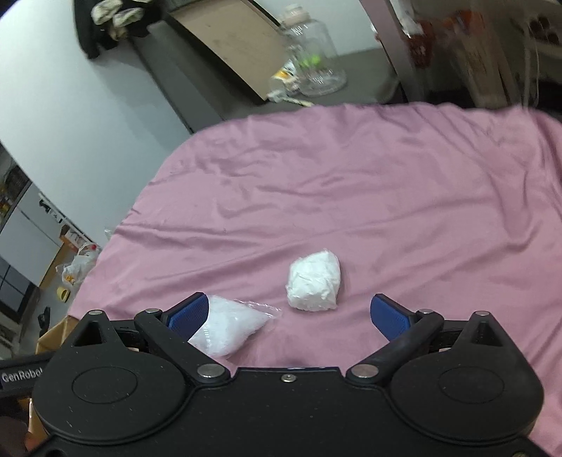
what depth is the spot at 244,212 at
=> 13.0 in
How far are the spot at 471,130 and the spot at 98,76 from each other?
=> 63.4 in
If you measured from the camera, would the spot at 391,225 or the spot at 98,76 be closer?
=> the spot at 391,225
